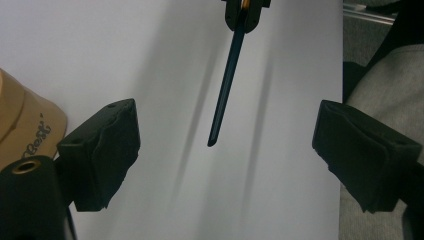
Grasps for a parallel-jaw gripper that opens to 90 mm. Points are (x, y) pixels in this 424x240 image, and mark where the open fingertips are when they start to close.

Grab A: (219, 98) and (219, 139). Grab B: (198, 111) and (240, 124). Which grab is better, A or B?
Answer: B

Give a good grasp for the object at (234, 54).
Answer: [[206, 96], [242, 104]]

